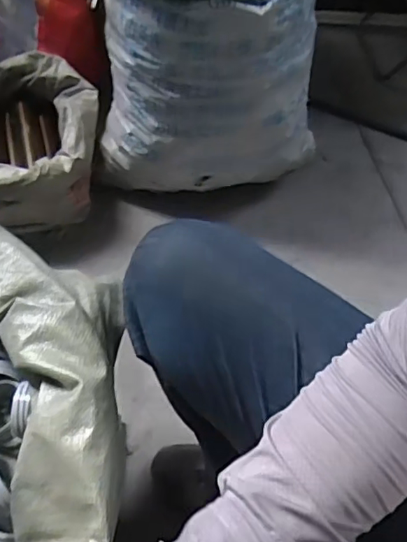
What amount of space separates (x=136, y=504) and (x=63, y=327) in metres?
0.425

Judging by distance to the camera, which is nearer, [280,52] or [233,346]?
[233,346]

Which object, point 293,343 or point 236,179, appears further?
point 236,179

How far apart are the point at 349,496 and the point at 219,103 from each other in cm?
74.0

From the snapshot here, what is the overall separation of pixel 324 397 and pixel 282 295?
0.117 meters

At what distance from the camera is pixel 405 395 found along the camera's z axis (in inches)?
14.79

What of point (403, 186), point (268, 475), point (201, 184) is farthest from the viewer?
point (403, 186)

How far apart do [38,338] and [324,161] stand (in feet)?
3.045

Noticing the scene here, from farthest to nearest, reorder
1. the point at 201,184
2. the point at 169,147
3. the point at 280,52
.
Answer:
the point at 201,184, the point at 169,147, the point at 280,52

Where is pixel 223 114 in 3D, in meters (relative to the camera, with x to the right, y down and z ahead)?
(0.037, -0.290, 0.961)

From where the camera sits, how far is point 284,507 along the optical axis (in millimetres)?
346

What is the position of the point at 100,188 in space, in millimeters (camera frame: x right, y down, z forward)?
(-240, -192, 1223)

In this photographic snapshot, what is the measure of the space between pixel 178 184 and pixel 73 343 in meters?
0.666

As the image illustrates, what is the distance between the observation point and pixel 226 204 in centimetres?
121.9

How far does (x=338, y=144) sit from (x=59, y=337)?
3.290ft

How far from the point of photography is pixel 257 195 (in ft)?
4.011

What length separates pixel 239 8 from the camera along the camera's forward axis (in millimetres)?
817

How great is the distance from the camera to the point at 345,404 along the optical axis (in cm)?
38.0

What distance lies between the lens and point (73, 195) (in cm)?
101.3

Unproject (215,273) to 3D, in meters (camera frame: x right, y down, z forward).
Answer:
(0.011, 0.001, 0.491)

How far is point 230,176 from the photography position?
1.129 m

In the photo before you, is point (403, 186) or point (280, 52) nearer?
point (280, 52)

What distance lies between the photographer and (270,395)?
1.567 ft
